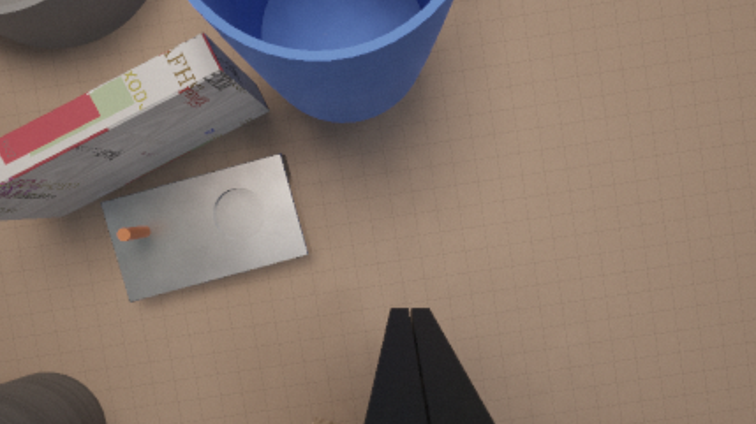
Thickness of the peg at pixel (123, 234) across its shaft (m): 0.006
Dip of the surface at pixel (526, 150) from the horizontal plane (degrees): 0
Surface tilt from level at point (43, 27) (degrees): 89
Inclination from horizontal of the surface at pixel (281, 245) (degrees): 0
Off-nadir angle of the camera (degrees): 2
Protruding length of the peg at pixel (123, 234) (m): 0.019
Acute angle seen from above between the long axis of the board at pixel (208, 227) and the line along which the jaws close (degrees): 15
